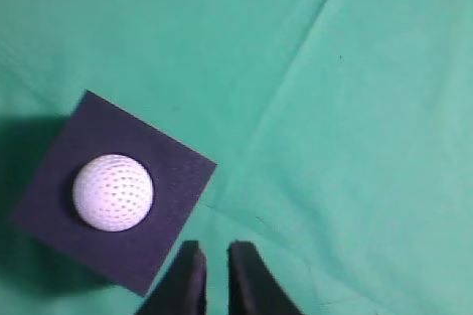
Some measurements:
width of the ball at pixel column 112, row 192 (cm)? Around 4.2 cm, I'd say.
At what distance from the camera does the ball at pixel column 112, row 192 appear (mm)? 253 mm from the camera.
